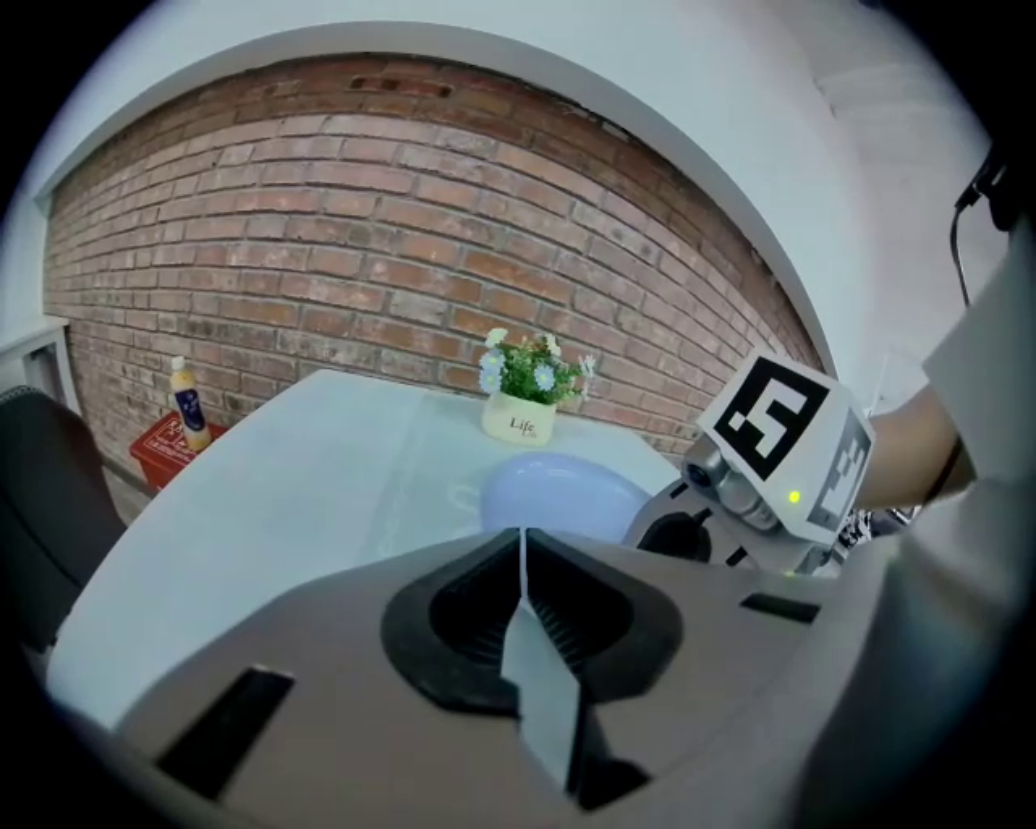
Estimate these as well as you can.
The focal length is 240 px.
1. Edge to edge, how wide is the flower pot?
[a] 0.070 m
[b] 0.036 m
[a]
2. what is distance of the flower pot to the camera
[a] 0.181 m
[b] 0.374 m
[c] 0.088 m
[b]
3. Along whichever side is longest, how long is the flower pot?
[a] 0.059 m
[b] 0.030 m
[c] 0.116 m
[c]
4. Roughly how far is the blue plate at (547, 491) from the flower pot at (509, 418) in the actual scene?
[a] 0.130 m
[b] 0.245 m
[a]
